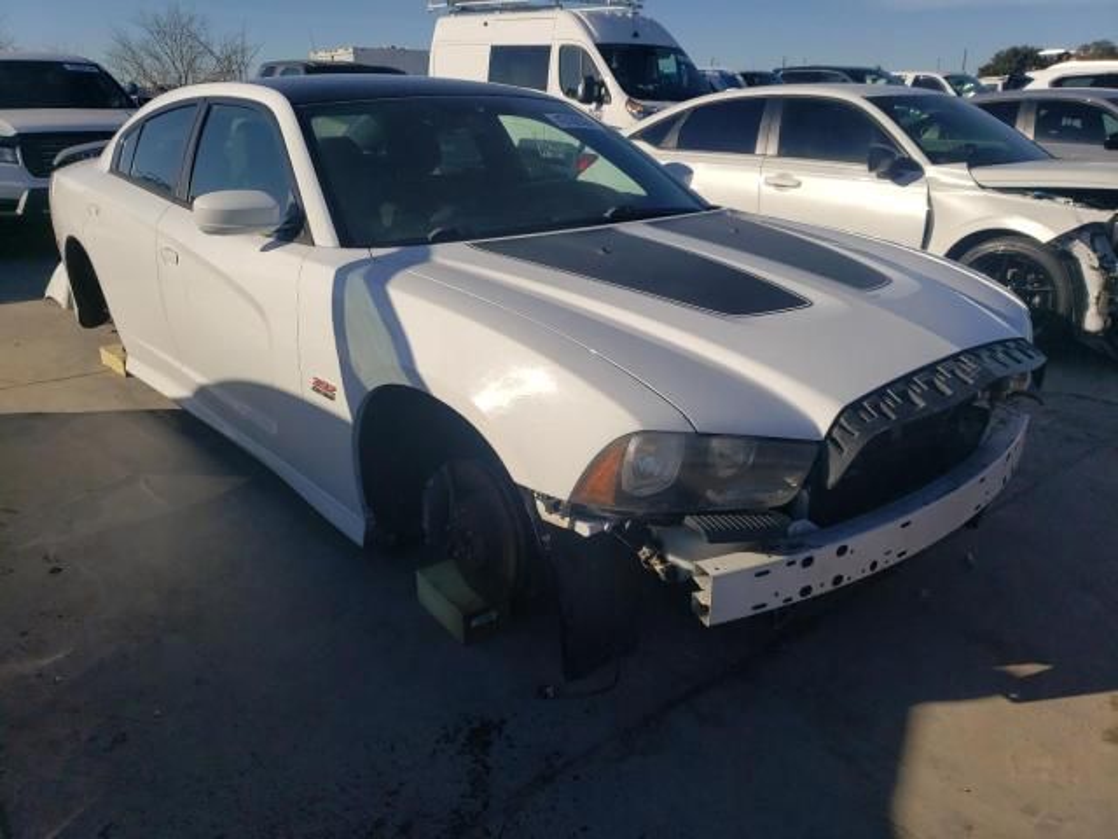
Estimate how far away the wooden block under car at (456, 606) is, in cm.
271.5
